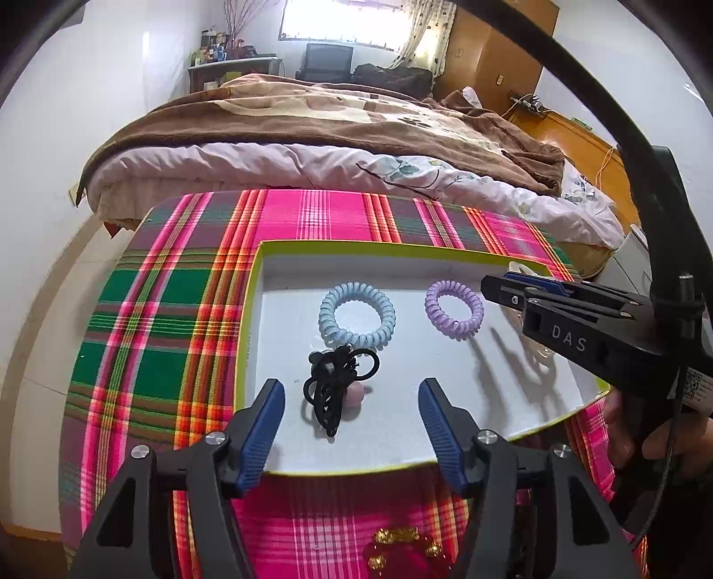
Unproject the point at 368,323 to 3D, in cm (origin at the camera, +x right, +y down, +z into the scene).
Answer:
(1.1, 0.8, 19.2)

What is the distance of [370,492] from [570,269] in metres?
0.404

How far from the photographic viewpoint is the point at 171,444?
0.390 ft

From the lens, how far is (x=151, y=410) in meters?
0.127

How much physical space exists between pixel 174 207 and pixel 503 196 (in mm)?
696

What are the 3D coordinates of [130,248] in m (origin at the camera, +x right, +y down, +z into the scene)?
(-0.224, -0.063, 0.202)

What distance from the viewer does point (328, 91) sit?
1064 mm

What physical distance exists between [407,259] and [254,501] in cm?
19.9

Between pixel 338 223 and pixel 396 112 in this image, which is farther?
pixel 396 112

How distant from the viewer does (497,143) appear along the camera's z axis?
42.22 inches

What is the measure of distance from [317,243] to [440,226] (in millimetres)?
169

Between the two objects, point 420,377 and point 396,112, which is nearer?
point 420,377

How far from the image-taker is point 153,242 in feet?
0.695

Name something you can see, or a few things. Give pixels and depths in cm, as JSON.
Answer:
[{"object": "tray", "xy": [254, 312], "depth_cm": 16.8}]

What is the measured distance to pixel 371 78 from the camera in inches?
64.69

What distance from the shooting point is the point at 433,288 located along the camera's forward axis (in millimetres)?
214

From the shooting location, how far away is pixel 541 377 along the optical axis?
187 mm

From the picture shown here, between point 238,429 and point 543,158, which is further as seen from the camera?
point 543,158
